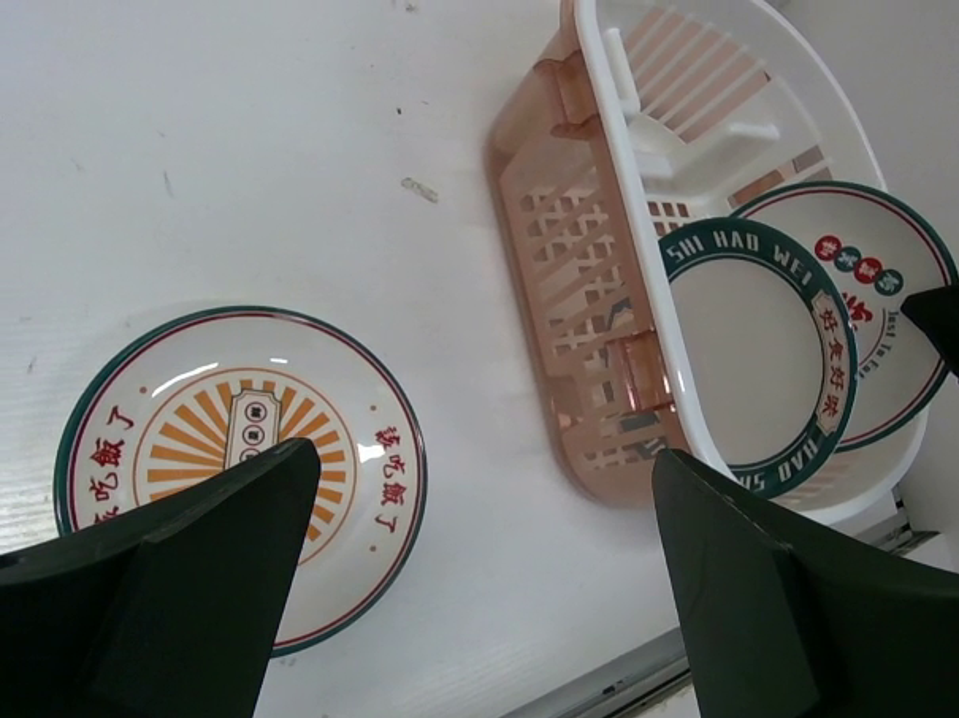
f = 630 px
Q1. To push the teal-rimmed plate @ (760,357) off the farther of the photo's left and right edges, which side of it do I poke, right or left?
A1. Right

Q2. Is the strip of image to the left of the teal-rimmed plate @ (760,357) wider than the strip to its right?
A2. Yes

